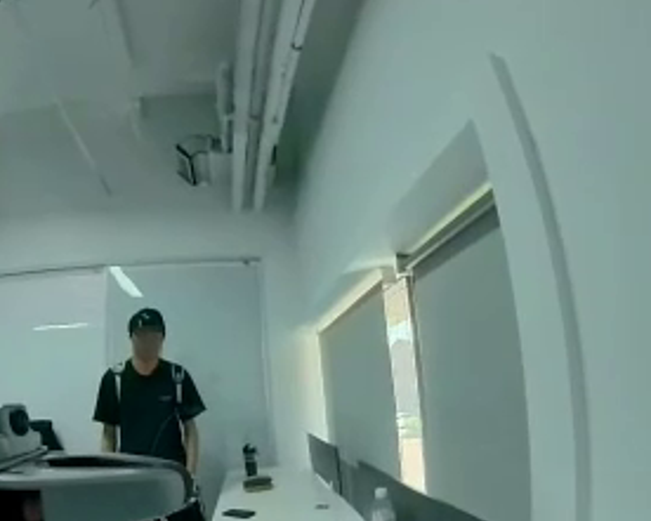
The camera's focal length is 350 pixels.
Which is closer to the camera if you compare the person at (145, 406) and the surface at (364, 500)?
surface at (364, 500)
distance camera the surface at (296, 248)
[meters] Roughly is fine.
3.01
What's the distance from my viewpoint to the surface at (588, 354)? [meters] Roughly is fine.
0.45
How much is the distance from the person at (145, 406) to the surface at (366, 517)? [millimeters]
1229
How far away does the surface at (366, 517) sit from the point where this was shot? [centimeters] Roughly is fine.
100
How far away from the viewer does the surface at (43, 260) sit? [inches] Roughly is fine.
97
